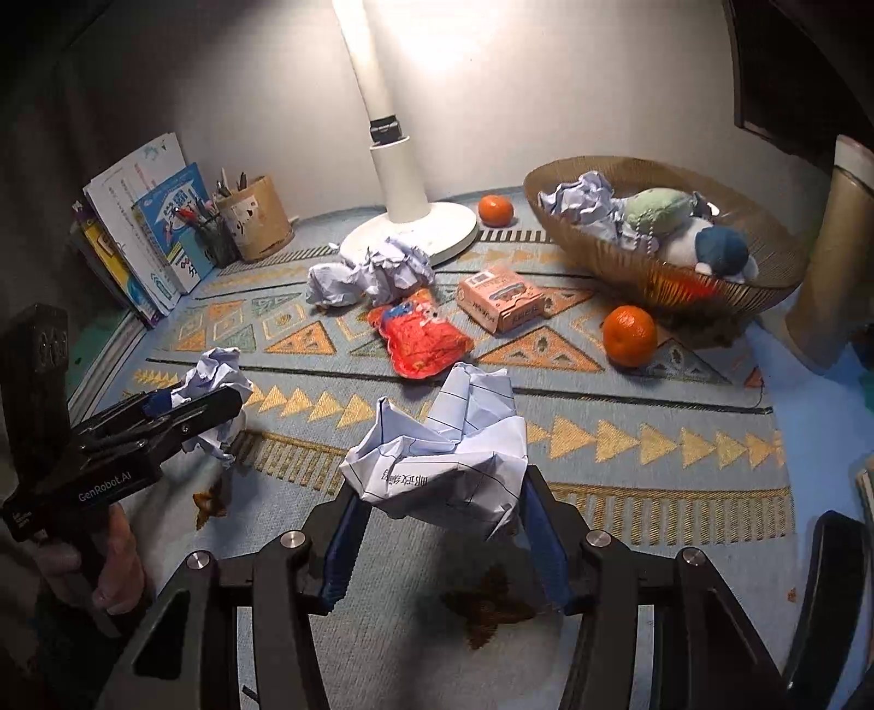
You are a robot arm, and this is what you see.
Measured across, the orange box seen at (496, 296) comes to 2 inches.
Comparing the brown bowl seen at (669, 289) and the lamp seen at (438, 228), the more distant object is the lamp.
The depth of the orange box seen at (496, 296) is 9 inches.
